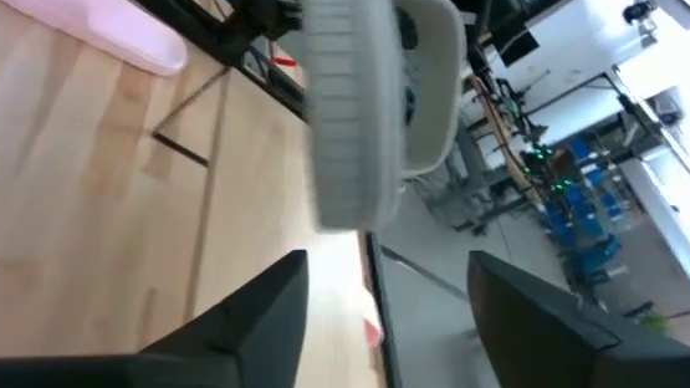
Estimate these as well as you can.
Can you see whether the spot at pixel (505, 70) or the spot at pixel (507, 157) is farther from the camera? Reply in plain English.

Probably the spot at pixel (505, 70).

depth of the spot at pixel (649, 32)
Round it. Reply in plain English.

It's 14 ft away.

What distance is the spot at pixel (480, 185) from the camera at? Round it. Reply in plain English.

12 ft.

What's the z-distance of the spot at pixel (419, 369) from the camera? Round it. Reply in plain English.

The spot at pixel (419, 369) sits about 8 ft away.

how far is it the spot at pixel (480, 185) to the spot at pixel (669, 106)
Round it. Reply in plain English.

I get 9 ft.

how far apart the spot at pixel (419, 369) and the spot at pixel (507, 157)
Round it. Reply in plain English.

roughly 6 ft

